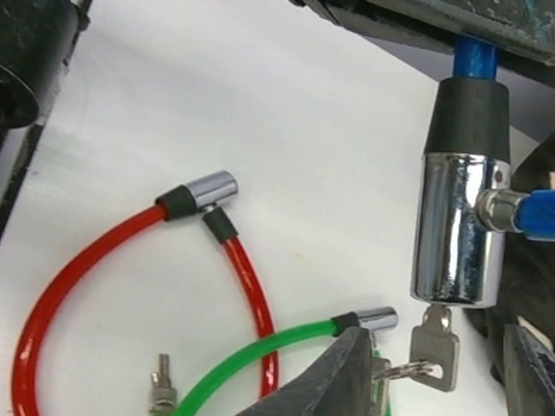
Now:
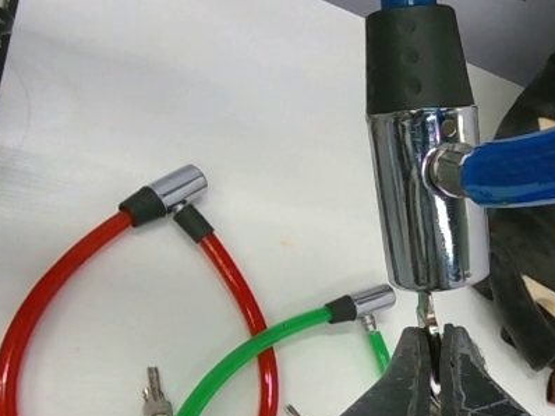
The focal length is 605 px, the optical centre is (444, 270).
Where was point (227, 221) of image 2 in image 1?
[251, 228]
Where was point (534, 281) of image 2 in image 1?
[528, 323]
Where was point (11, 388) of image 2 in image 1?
[33, 355]
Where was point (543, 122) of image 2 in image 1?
[554, 175]
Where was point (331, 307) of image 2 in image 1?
[336, 321]
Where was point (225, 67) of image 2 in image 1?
[267, 87]
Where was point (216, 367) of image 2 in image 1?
[223, 363]
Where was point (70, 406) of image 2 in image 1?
[83, 380]
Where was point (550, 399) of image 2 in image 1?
out of view
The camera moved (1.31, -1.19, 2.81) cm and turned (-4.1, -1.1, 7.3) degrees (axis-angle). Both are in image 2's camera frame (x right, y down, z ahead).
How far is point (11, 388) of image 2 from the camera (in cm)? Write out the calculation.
Same point in image 1: (33, 355)
Lens distortion: small
With the camera's turn undone = (33, 355) rotated by (4.1, 1.1, -7.3) degrees = (65, 360)
Disparity in x = 65 - 11 = 54 px
Pixels from centre = 65 - 444 = -379 px
Depth = (focal length * move right - pixels from centre * move ahead) / disparity = (605 * 1.31 - (-379) * 2.81) / 54 = (792.55 - (-1064.99)) / 54 = 1857.54 / 54 = 34.4 cm
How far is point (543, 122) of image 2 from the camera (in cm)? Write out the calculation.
Same point in image 1: (554, 175)
Lens distortion: small
With the camera's turn undone = (554, 175) rotated by (4.1, 1.1, -7.3) degrees = (552, 115)
Disparity in x = 552 - 543 = 9 px, too small to triangulate
Estimated depth ≈ 55.5 cm
